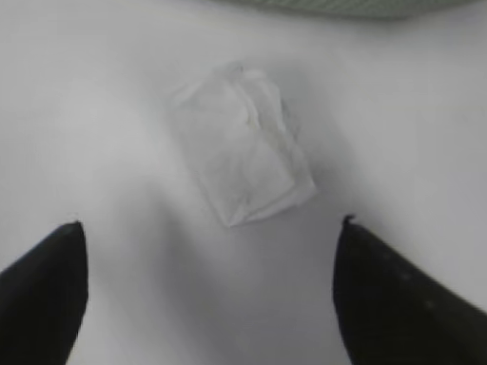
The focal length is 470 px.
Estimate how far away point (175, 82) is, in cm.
21.3
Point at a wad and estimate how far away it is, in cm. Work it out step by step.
Pixel: (243, 154)
Opposite edges: (212, 73), (271, 216)
Apparent size = √((271 - 212)² + (216 - 73)²) = 155 px
Physical size ≈ 6.7 cm
Depth = focal length · physical size / apparent size = 470 · 6.7 / 155 = 20.3 cm
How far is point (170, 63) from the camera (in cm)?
21.4
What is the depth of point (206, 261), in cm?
20.8
